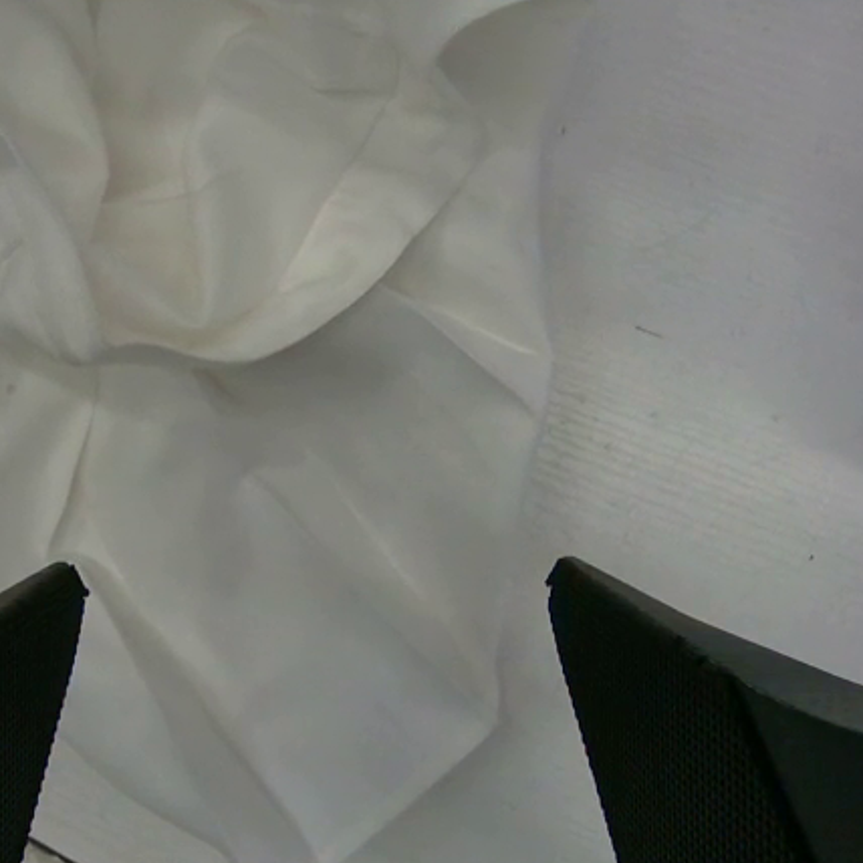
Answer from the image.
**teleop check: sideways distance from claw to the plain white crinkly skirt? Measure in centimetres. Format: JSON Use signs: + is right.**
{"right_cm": -2.8}

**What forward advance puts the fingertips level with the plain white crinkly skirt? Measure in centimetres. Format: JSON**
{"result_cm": 10.9}

